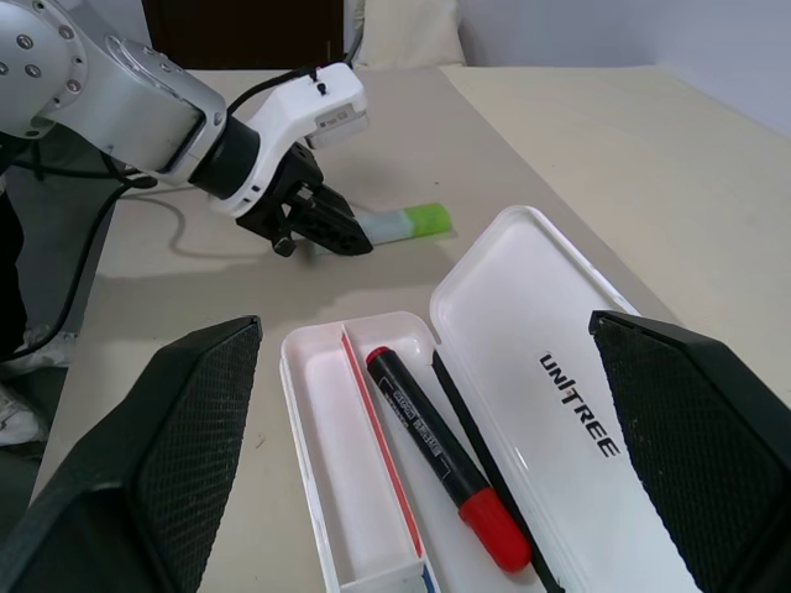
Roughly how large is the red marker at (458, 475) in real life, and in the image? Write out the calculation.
Actual span ≈ 12.7 cm
Edges: (375, 349), (521, 570)
Span in the image = √((521 − 375)² + (570 − 349)²) = 265 px
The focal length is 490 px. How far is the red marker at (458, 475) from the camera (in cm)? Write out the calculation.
Depth = focal length × actual span ÷ span in the image = 490 × 12.7 ÷ 265 = 23.5 cm
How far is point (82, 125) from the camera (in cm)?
23.9
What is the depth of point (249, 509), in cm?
22.5
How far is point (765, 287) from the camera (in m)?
0.391
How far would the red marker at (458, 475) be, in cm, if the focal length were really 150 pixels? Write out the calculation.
Depth = focal length × actual span ÷ span in the image = 150 × 12.7 ÷ 265 = 7.2 cm
